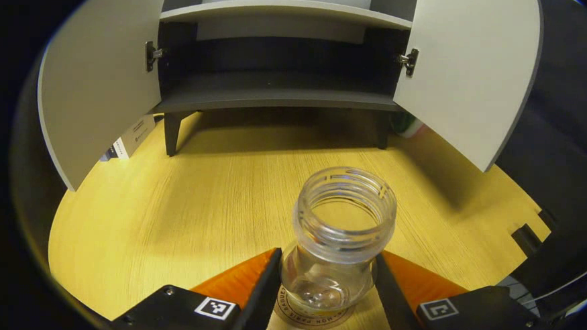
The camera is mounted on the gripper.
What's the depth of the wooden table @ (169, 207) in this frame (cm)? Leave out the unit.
28.2
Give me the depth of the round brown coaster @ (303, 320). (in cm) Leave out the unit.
14.1
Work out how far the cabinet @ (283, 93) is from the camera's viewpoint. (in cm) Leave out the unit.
34.2
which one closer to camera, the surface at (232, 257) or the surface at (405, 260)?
surface at (405, 260)
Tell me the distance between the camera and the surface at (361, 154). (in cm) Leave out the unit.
39.3
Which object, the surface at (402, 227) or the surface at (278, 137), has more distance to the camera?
surface at (278, 137)
